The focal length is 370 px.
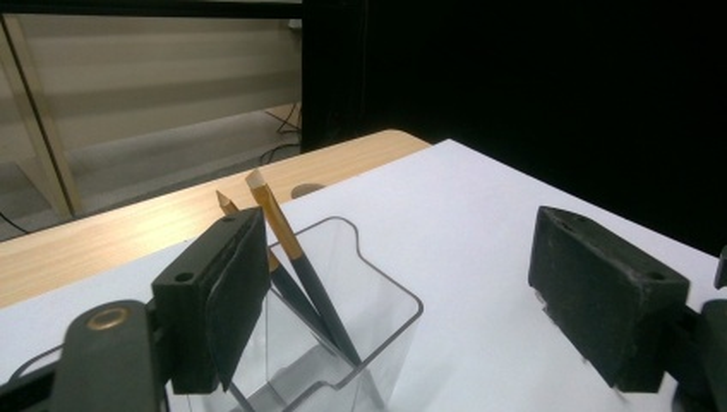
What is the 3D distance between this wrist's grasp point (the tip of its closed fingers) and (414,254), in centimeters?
21.9

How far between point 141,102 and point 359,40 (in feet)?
2.61

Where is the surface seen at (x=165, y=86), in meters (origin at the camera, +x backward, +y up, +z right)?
(-1.317, 0.426, -0.708)

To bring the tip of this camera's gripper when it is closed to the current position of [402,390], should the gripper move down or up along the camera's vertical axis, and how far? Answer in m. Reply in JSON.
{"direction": "down", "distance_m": 0.102}

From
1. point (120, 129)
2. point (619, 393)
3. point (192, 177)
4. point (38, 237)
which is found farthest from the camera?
point (192, 177)

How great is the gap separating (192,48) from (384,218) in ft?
4.23

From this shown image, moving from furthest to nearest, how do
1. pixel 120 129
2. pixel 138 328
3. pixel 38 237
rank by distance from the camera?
pixel 120 129, pixel 38 237, pixel 138 328

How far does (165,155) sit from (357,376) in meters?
1.77

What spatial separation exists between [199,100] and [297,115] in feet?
2.22

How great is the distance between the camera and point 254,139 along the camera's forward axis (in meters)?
1.91

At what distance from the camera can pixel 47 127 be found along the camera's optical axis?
109.9cm

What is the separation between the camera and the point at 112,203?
1378mm

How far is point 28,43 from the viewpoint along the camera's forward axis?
99.4 cm

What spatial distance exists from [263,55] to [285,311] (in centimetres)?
161.4

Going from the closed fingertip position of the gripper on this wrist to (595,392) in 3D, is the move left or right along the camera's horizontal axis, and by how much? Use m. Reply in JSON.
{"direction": "right", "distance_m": 0.141}

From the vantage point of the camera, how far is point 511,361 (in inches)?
9.82

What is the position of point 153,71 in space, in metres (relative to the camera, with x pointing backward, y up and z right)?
(-1.263, 0.462, -0.720)

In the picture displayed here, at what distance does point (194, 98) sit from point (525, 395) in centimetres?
151.1

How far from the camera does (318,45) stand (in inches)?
49.78

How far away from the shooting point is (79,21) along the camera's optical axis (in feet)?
3.46

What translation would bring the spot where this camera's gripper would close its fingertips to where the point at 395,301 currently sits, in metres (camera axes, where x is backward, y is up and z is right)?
(-0.060, -0.037, 0.005)

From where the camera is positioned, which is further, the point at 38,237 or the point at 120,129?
the point at 120,129

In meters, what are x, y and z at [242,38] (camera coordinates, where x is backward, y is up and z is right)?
(-1.460, 0.661, -0.479)

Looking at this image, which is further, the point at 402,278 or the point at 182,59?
the point at 182,59

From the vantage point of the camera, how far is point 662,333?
0.07 metres

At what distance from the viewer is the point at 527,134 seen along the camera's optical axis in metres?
1.14

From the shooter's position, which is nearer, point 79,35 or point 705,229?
point 705,229
